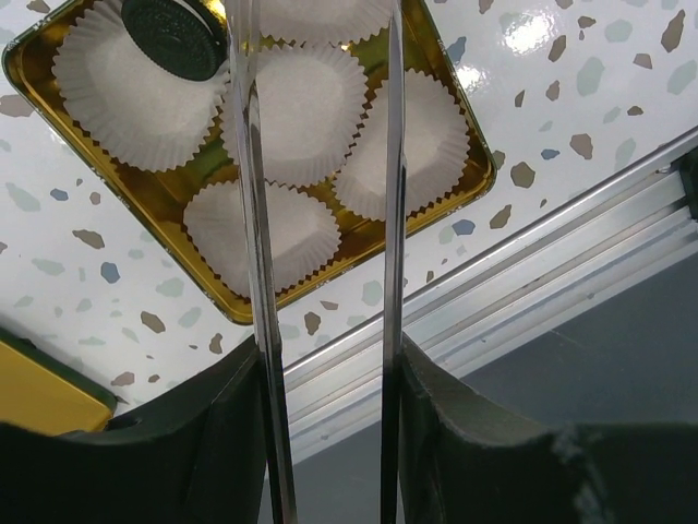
[request] Distance from camera to pixel [307, 417] minus distance to pixel [283, 112]: what is it?
[a] 28.2 cm
[b] 58.8 cm
[c] 13.5 cm
[d] 6.5 cm
[reply] c
[request] Distance from pixel [99, 457] to pixel [408, 270]?
[a] 14.9 cm
[b] 8.3 cm
[c] 26.6 cm
[d] 47.5 cm
[reply] c
[request] Is it pixel [228, 293] or pixel [408, 270] that's farther from the camera?
[a] pixel [408, 270]
[b] pixel [228, 293]
[reply] a
[request] Guess how far pixel [249, 437] is from the lens.
[a] 9.9 cm
[b] 6.2 cm
[reply] a
[request] How far is pixel [228, 293] to pixel [283, 112]?
[a] 6.3 cm
[b] 11.0 cm
[reply] b
[request] Of pixel [593, 297] and pixel [99, 457], which lies nearer to the camera?
[a] pixel [593, 297]
[b] pixel [99, 457]
[reply] b
[request] How far is pixel [307, 417] located from pixel [249, 437]?
[a] 27.0 cm
[b] 7.0 cm
[c] 3.6 cm
[d] 13.7 cm
[reply] a
